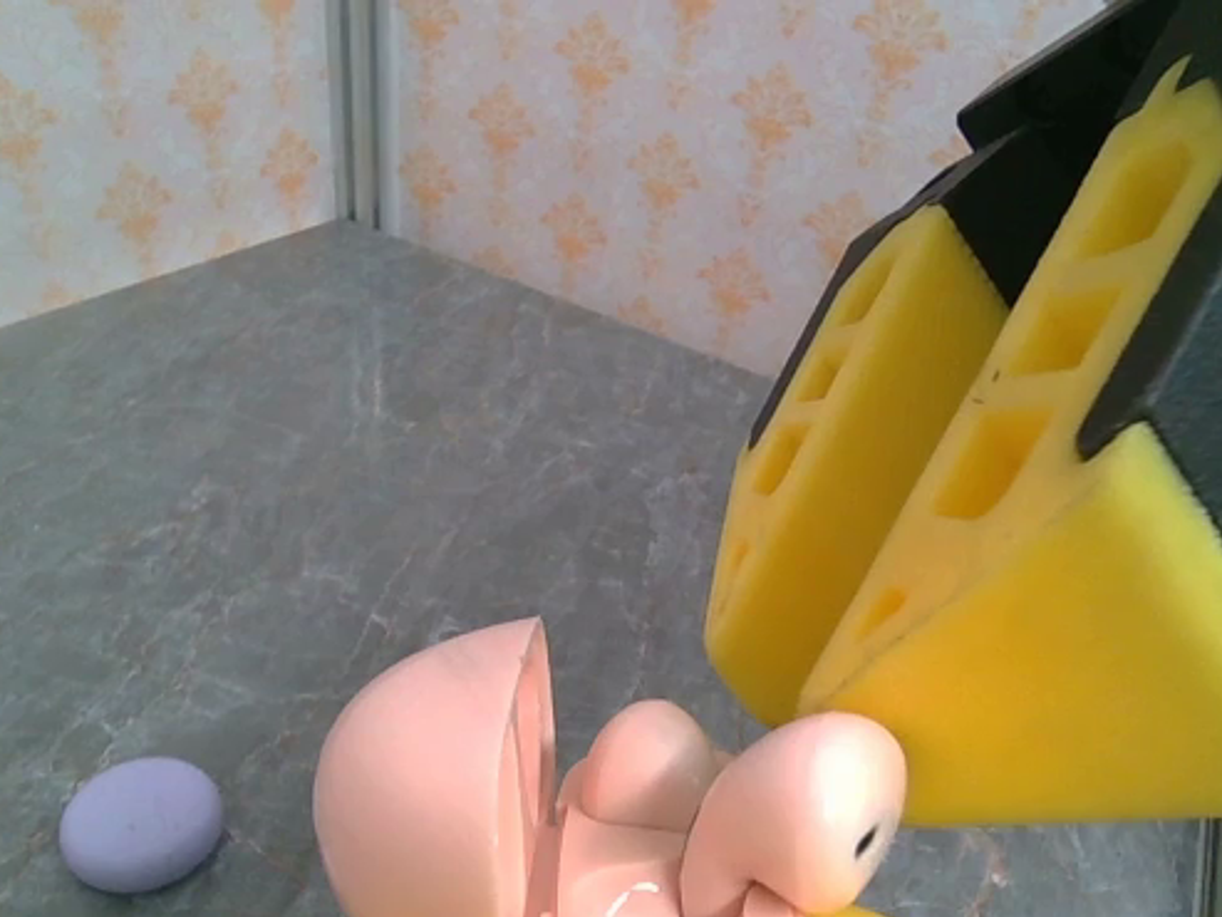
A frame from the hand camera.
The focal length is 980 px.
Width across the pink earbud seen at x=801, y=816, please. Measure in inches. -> My estimate is 0.7 inches.
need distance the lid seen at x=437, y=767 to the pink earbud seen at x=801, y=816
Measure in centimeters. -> 2.6 centimeters or so.
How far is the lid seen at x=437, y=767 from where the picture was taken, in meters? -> Roughly 0.066 meters from the viewpoint.
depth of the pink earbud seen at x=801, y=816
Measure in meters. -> Depth: 0.071 meters.
